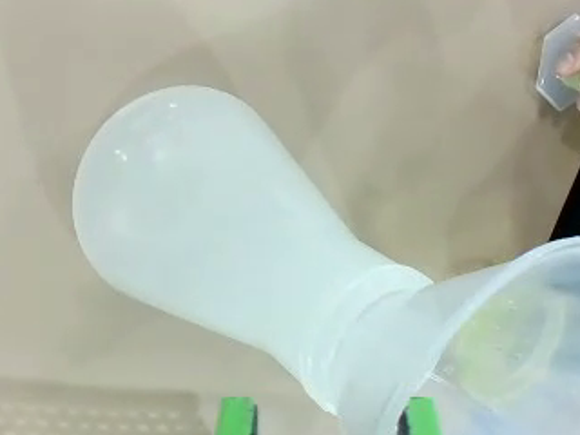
- the solutions at column 513, row 341 observed depth: 0.168 m
- point column 62, row 8 observed depth: 0.260 m
- point column 96, row 109 observed depth: 0.283 m
